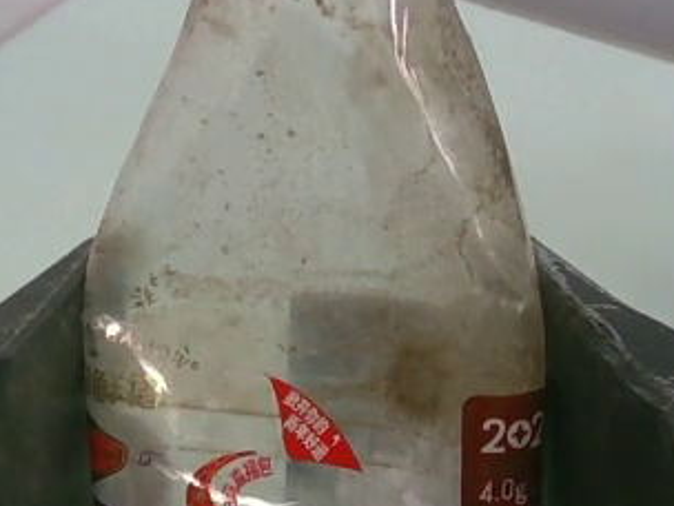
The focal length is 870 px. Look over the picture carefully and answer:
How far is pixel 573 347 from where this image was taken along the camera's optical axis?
107mm

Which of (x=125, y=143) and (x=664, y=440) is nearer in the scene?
(x=664, y=440)

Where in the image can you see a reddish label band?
[315,429]

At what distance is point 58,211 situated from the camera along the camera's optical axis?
0.652 metres

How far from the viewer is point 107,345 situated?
116 mm

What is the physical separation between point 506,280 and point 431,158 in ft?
0.062

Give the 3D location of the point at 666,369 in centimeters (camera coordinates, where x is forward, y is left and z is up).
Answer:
(9.0, -3.4, -1.2)

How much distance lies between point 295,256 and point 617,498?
45 millimetres

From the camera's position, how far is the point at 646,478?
0.277 ft

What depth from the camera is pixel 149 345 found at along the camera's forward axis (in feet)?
0.371

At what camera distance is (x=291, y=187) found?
109 millimetres

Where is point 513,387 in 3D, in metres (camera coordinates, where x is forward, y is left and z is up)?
(0.115, -0.023, -0.017)

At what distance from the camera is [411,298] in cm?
10.9

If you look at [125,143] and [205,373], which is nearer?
[205,373]

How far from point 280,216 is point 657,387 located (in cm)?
4.8

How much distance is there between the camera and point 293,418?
11.1 centimetres

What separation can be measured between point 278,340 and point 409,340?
0.053 ft

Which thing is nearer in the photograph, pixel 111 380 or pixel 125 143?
pixel 111 380
